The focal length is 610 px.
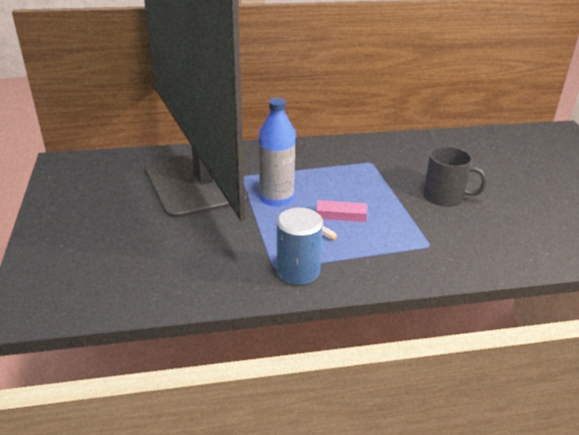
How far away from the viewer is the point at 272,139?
1119 millimetres

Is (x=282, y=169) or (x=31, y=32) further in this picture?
(x=31, y=32)

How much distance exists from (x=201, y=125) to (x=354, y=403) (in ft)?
2.19

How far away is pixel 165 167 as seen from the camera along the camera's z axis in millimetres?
1297

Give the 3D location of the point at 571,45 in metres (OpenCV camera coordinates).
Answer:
(0.727, -0.444, 1.555)

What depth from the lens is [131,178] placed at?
1279mm

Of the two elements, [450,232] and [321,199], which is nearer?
[450,232]

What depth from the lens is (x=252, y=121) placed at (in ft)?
5.00

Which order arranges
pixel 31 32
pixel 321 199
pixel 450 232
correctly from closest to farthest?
pixel 450 232 → pixel 321 199 → pixel 31 32

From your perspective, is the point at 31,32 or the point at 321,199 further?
the point at 31,32

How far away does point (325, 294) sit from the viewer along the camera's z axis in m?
0.99

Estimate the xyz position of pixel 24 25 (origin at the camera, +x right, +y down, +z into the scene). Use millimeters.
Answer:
(-566, -409, 1310)

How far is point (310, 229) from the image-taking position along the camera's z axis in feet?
3.12

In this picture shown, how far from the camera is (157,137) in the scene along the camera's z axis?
4.943 feet

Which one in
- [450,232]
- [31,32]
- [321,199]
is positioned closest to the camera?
[450,232]

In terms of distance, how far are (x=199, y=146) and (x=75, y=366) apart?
934 mm

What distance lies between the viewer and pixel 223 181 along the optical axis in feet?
3.40

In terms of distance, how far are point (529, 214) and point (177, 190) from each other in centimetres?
70.3

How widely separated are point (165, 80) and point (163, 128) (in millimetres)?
222

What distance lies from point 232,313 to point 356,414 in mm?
411

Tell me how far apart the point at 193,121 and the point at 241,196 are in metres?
0.25

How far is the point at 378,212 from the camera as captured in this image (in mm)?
1189

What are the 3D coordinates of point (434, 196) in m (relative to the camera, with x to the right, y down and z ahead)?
(0.290, -0.042, 1.211)
